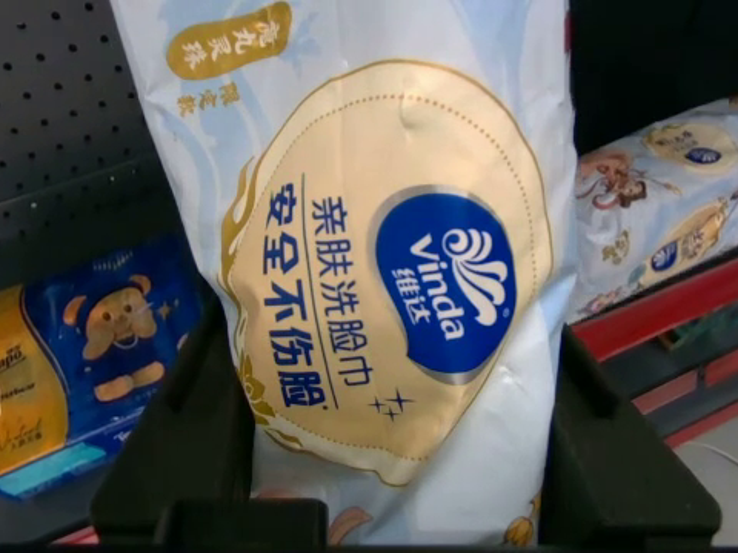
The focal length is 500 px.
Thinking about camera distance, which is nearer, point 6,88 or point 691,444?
point 6,88

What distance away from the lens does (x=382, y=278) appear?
0.256 ft

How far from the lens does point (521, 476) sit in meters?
0.090

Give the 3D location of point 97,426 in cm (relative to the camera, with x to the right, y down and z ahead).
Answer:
(-17.4, 9.6, 31.0)

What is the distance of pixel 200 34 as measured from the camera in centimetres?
7.9

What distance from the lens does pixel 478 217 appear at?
0.251 ft

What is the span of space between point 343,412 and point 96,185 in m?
0.487

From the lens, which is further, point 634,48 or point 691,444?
point 691,444

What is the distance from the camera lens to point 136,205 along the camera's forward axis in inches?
19.77

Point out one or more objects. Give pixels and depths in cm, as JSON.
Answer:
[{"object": "tissue pack", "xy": [380, 231], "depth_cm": 7.7}]

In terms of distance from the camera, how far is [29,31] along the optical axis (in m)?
0.371

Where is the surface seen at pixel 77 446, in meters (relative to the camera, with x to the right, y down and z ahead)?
(-0.186, 0.108, 0.308)

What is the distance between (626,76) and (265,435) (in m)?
0.660

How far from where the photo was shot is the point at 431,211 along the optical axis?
0.247 ft

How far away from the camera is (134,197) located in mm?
506

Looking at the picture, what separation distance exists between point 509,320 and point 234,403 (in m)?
0.051

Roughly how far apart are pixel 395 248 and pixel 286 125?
0.026 meters

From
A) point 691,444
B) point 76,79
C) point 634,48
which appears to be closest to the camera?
point 76,79
